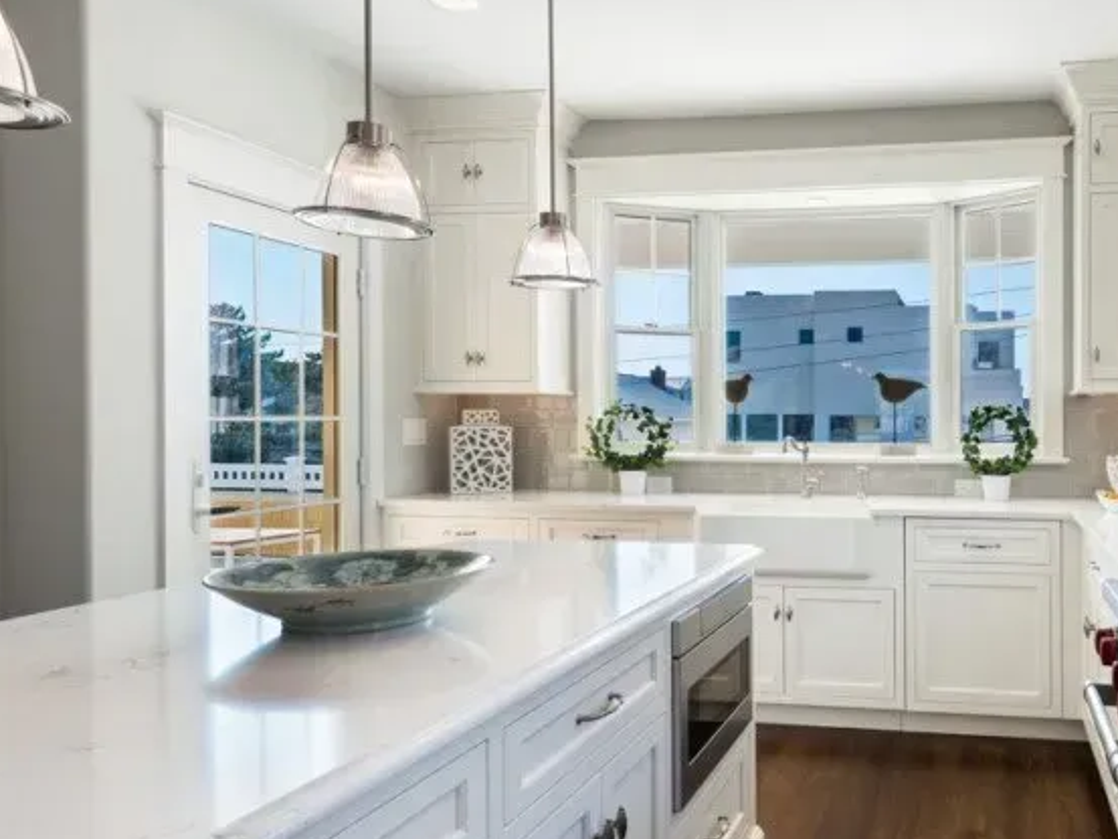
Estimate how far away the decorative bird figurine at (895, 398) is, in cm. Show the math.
Edge pixels: (895, 375), (895, 443)
Physical size ≈ 30.0 cm
Apparent size = 443 − 375 = 68 px
Focal length ≈ 1140 px
Distance from the camera = focal length × physical size ÷ apparent size = 1140 × 30.0 ÷ 68 = 502.9 cm
